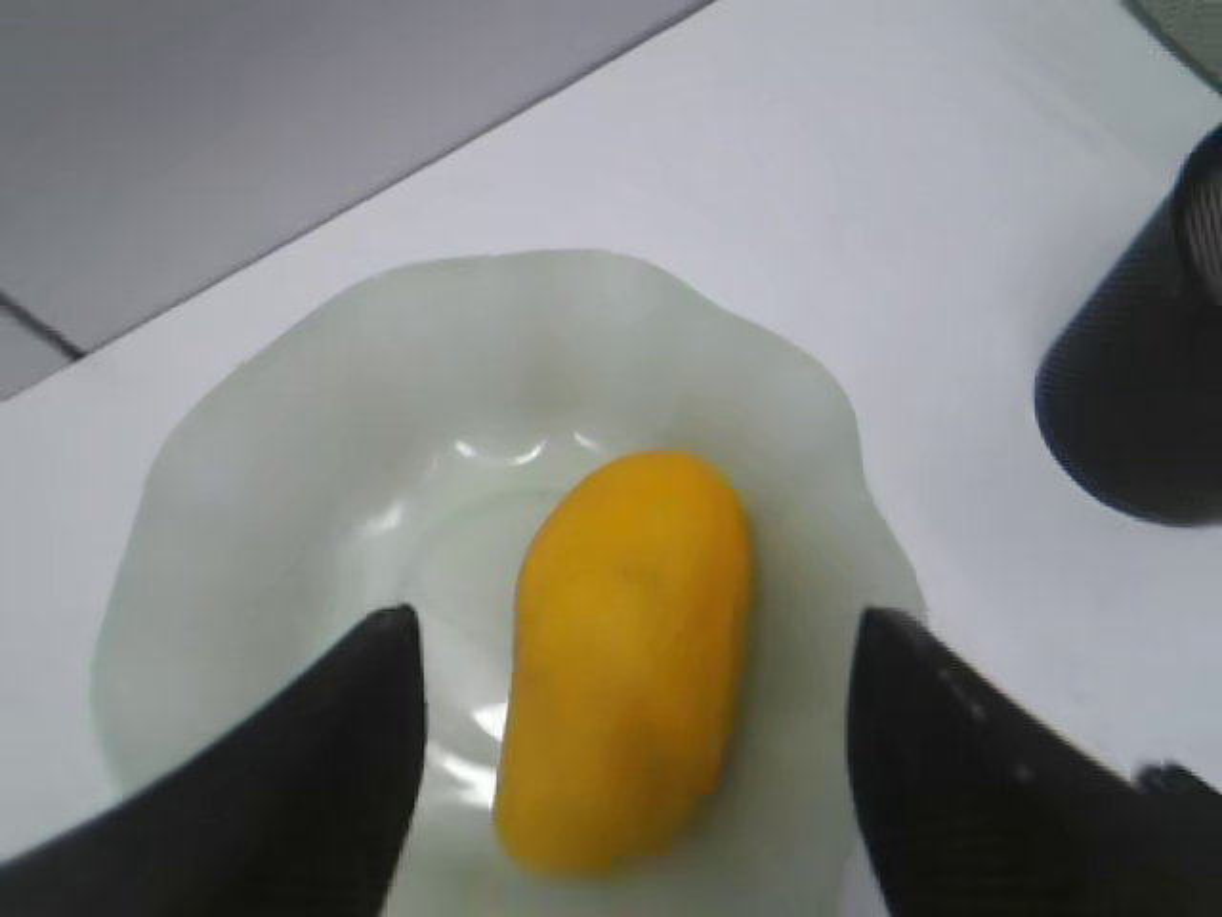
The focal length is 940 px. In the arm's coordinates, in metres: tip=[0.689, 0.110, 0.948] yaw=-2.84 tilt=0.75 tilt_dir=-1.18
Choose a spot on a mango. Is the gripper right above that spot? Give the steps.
Mango: pixel (629, 648)
Going straight down, the gripper lands at: (661, 746)
Error right in the picture ≈ -0.007 m
Error up in the picture ≈ 0.023 m
Picture right, in the arm's axes = (cos(yaw), sin(yaw)) = (cos(-2.84), sin(-2.84)) = (-0.955, -0.297)
Picture up, in the arm's axes = (-sin(yaw), cos(yaw)) = (0.297, -0.955)
Move = error right * picture right + error up * picture up = -0.007 * (-0.955, -0.297) + 0.023 * (0.297, -0.955) = (0.014, -0.020) m
Goal = tip + move = (0.689, 0.110) + (0.014, -0.020) = (0.703, 0.090) m
Length of the move = sqrt(0.014^2 + (-0.020)^2) = 0.024 m
Lined up (within 0.02 m)? 0.024 >= 0.02, so no
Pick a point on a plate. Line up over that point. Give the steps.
Plate: pixel (287, 438)
Going straight down, the gripper lands at: (661, 746)
Error right in the picture ≈ -0.111 m
Error up in the picture ≈ 0.087 m
Picture right, in the arm's axes = (cos(yaw), sin(yaw)) = (cos(-2.84), sin(-2.84)) = (-0.955, -0.297)
Picture up, in the arm's axes = (-sin(yaw), cos(yaw)) = (0.297, -0.955)
Move = error right * picture right + error up * picture up = -0.111 * (-0.955, -0.297) + 0.087 * (0.297, -0.955) = (0.132, -0.050) m
Goal = tip + move = (0.689, 0.110) + (0.132, -0.050) = (0.821, 0.060) m
Length of the move = sqrt(0.132^2 + (-0.050)^2) = 0.141 m
Lined up before moving (within 0.02 m)? 0.141 >= 0.02, so no
